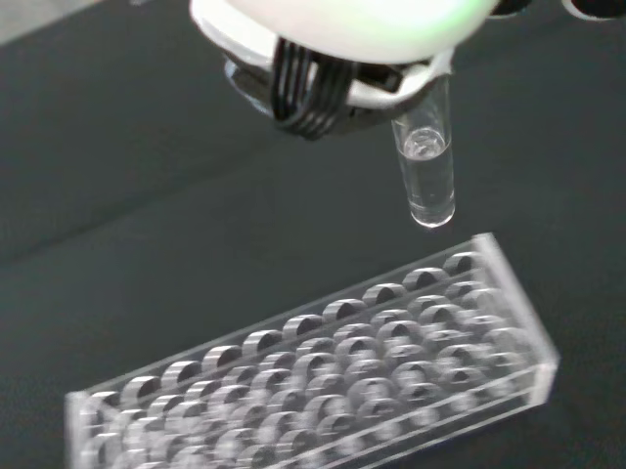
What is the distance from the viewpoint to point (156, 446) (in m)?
0.388

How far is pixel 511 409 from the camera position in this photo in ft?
1.160

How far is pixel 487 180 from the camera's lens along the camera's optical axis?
1.465ft

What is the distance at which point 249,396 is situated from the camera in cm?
39.1

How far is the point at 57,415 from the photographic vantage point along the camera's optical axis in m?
0.420

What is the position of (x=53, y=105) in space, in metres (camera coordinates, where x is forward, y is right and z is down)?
(0.613, -0.266, -0.133)

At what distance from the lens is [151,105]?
578 millimetres

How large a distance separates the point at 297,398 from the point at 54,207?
0.966ft

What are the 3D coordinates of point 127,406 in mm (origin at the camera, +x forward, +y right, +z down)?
(395, -123, 113)

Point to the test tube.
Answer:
(427,169)

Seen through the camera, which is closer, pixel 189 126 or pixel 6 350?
pixel 6 350

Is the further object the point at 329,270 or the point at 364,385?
the point at 329,270

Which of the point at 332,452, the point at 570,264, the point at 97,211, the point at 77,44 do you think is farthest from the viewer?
the point at 77,44

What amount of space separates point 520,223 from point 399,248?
0.086 metres

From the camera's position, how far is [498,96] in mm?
487

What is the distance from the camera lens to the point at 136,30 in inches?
25.54

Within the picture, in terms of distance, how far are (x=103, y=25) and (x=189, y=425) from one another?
47.7cm

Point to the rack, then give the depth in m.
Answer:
[313, 375], 0.389 m

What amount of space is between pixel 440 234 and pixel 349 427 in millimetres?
152
